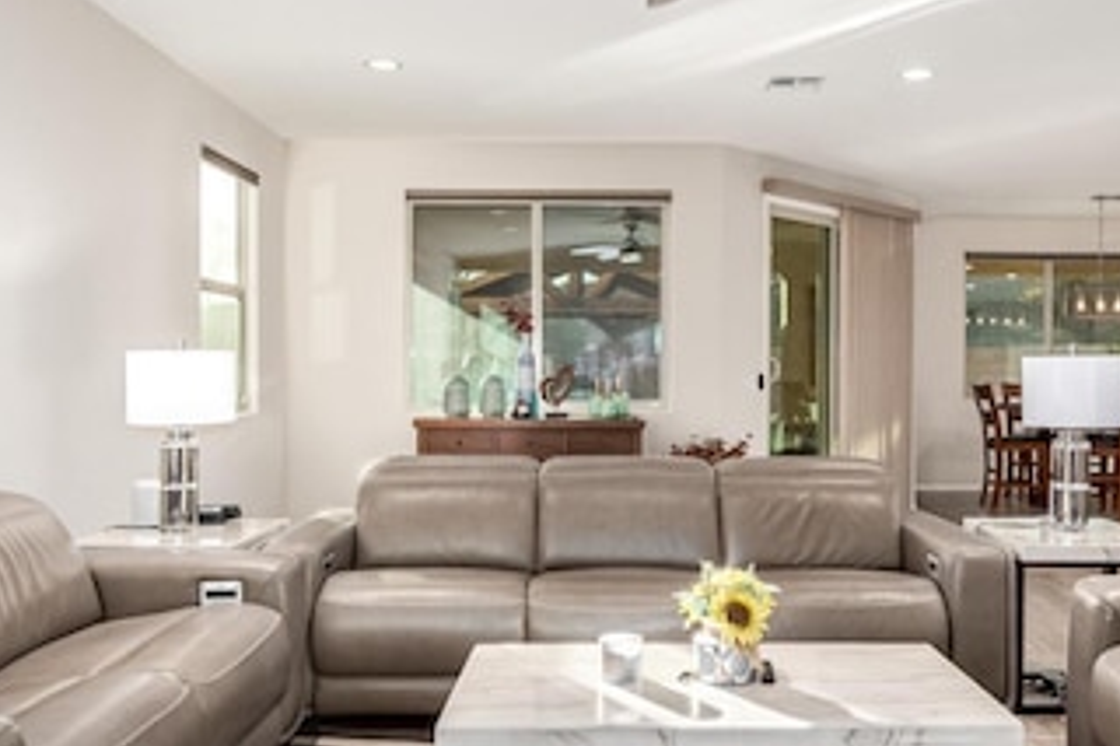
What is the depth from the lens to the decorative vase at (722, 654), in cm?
248.8
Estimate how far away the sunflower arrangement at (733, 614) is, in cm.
242.6
